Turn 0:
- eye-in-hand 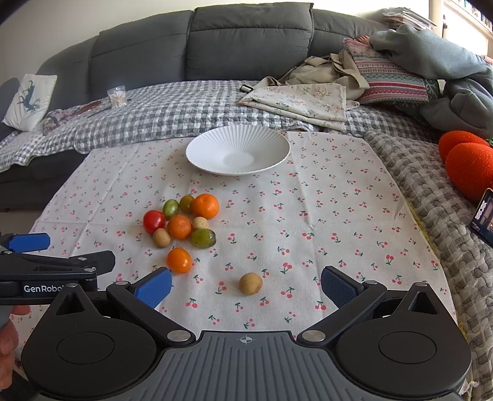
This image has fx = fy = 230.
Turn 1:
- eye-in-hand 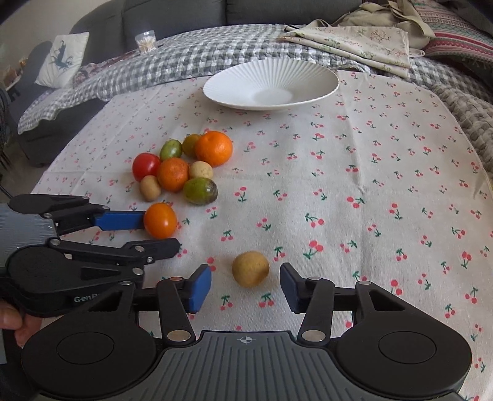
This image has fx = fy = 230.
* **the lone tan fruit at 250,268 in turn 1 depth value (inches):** 6
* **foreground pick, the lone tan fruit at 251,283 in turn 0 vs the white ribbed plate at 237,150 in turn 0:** lone tan fruit
